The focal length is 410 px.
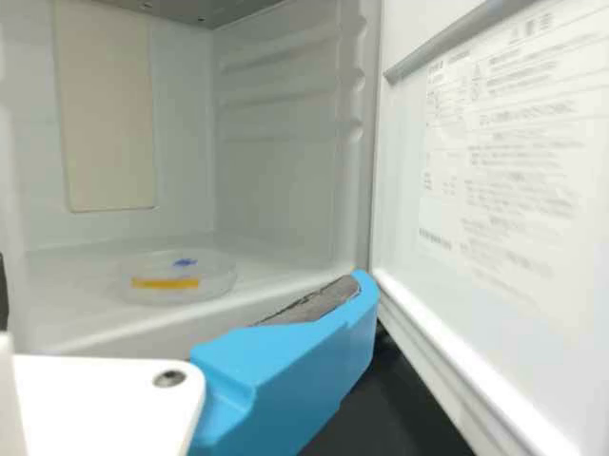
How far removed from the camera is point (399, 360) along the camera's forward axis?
36.5 centimetres

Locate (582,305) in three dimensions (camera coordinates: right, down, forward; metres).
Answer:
(0.099, 0.028, 0.152)

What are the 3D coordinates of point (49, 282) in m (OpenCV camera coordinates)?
(-0.212, 0.045, 0.345)

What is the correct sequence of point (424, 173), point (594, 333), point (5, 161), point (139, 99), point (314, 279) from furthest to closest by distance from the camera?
point (139, 99) → point (314, 279) → point (424, 173) → point (5, 161) → point (594, 333)

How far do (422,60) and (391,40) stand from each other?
0.212 feet

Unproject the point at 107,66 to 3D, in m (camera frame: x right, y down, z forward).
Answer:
(-0.224, -0.180, 0.468)

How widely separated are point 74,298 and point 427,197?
265 millimetres

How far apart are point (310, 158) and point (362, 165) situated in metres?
0.07

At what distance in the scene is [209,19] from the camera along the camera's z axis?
50.3cm

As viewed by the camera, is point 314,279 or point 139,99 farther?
point 139,99

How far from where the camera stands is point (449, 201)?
0.25m

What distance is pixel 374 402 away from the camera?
311 mm

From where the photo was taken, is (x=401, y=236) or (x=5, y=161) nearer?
(x=5, y=161)

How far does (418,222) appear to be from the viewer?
294mm

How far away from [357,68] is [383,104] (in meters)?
0.04

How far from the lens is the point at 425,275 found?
285 millimetres

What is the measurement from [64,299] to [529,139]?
31.7 cm

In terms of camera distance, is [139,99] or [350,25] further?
[139,99]

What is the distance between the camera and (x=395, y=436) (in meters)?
0.28

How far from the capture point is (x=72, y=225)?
1.523ft

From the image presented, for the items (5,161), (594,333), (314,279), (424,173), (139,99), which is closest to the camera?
(594,333)

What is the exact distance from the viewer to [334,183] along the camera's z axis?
406 millimetres

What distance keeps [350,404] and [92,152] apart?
1.254 feet
